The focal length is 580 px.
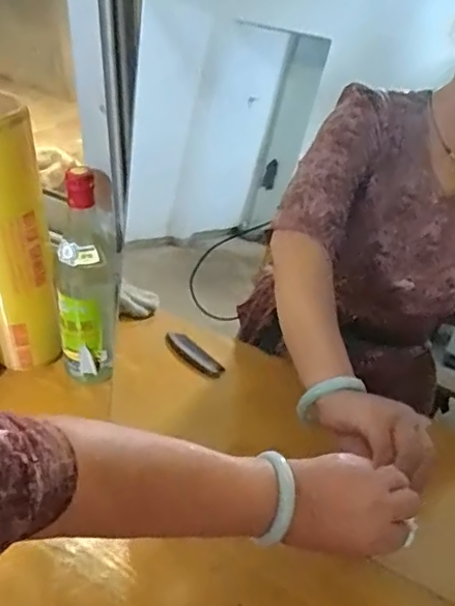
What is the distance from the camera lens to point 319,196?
0.743 m

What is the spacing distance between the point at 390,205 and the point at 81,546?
616mm

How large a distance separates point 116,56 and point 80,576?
0.463m

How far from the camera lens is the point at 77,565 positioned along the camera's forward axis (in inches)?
20.75

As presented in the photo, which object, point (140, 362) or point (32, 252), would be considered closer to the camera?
point (32, 252)

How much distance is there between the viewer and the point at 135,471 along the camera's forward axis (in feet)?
1.253

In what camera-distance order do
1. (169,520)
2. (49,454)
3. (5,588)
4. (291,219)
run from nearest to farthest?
(49,454) < (169,520) < (5,588) < (291,219)

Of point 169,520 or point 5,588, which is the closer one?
point 169,520

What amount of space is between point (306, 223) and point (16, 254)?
0.338 m

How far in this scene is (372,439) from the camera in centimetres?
53.3

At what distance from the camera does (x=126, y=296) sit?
93.8 centimetres

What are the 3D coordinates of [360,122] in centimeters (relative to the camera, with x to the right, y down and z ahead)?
(18.1, -24.5, 80.5)

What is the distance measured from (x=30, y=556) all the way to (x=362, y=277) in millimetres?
597

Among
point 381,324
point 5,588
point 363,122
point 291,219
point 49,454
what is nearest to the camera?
point 49,454

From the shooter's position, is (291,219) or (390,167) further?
(390,167)

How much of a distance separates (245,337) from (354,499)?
605 millimetres

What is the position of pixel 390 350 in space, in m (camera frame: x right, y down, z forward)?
(0.260, 0.077, 0.935)

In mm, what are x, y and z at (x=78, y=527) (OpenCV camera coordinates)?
(-98, 148, 377)

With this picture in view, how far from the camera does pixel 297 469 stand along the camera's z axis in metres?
0.476

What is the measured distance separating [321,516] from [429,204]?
1.874 feet

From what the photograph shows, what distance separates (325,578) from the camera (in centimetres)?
55.0

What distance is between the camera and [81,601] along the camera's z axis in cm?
51.0

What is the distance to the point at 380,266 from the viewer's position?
879 millimetres
